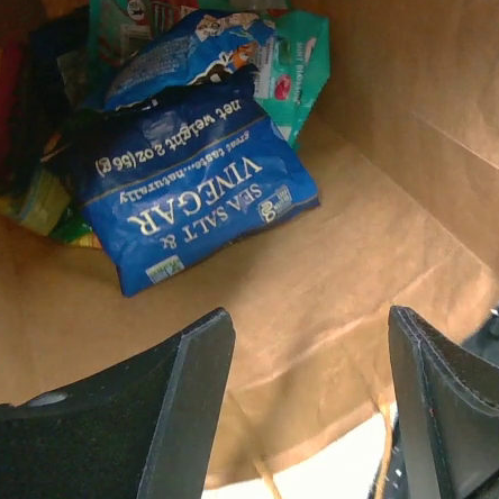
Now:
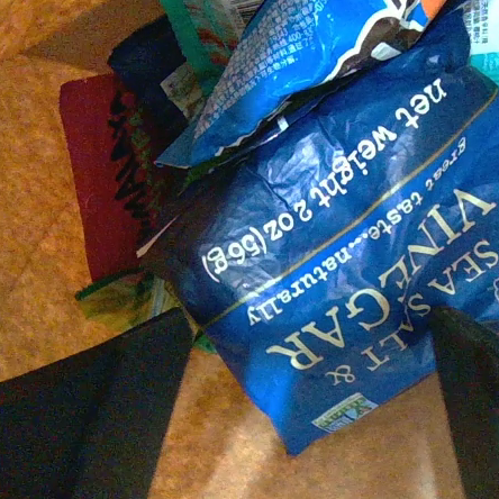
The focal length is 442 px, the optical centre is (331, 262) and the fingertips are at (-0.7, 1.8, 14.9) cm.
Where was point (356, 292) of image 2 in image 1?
[184, 192]
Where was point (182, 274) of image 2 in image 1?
[79, 170]
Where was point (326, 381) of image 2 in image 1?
[159, 244]
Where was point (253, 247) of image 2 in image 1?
[128, 162]
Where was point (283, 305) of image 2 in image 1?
[142, 194]
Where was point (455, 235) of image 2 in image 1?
[241, 179]
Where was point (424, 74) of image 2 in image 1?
[231, 96]
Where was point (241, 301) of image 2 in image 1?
[116, 189]
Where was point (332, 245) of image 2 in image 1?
[174, 168]
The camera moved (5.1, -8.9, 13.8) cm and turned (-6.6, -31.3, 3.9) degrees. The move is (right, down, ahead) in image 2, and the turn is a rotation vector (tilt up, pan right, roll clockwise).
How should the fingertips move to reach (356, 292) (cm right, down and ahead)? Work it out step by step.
Match in image 1: (184, 192)
Lens distortion: small
With the camera's turn undone = (184, 192) rotated by (6.6, 31.3, -3.9) degrees = (426, 142)
Disparity in y = 142 − 292 = -150 px
Pixels from centre = 142 − 262 = -120 px
Depth = (focal length × move down − pixels from centre × move ahead) ÷ disparity = (442 × (-8.9) − (-120) × 13.8) ÷ (-150) = (-3933.8 − (-1656)) ÷ (-150) = -2277.8 ÷ (-150) = 15.2 cm
Right of the camera = (x − centre x) × depth ÷ focal length = (356 − 331) × 15.2 ÷ 442 = 0.9 cm
Down from the camera = (y − centre y) × depth ÷ focal length = (292 − 262) × 15.2 ÷ 442 = 1.0 cm
Offset = (right, down, depth) − fingertips = (0.9, 1.0, 15.2) − (-0.7, 1.8, 14.9) = (1.6, -0.8, 0.3) cm
Is that point where the fingertips would close? maybe
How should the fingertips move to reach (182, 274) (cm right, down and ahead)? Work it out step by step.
Match in image 1: (79, 170)
Lens distortion: small
With the camera's turn undone = (79, 170) rotated by (6.6, 31.3, -3.9) degrees = (334, 139)
Disparity in x = 334 − 182 = 152 px
Pixels from centre = 334 − 331 = 3 px
Depth = (focal length × move right − pixels from centre × move ahead) ÷ disparity = (442 × 5.1 − 3 × 13.8) ÷ 152 = (2254.2 − 41.4) ÷ 152 = 2212.8 ÷ 152 = 14.6 cm
Right of the camera = (x − centre x) × depth ÷ focal length = (182 − 331) × 14.6 ÷ 442 = -4.9 cm
Down from the camera = (y − centre y) × depth ÷ focal length = (274 − 262) × 14.6 ÷ 442 = 0.4 cm
Offset = (right, down, depth) − fingertips = (-4.9, 0.4, 14.6) − (-0.7, 1.8, 14.9) = (-4.2, -1.4, -0.3) cm
Is that point where the fingertips would close? maybe
